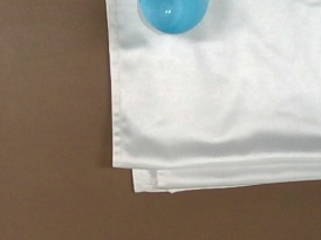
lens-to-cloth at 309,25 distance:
22.6 inches.
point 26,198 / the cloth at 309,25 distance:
16.4 inches.
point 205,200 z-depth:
23.3 inches.
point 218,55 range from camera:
22.5 inches.
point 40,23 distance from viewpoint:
22.0 inches.
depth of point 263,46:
22.5 inches.
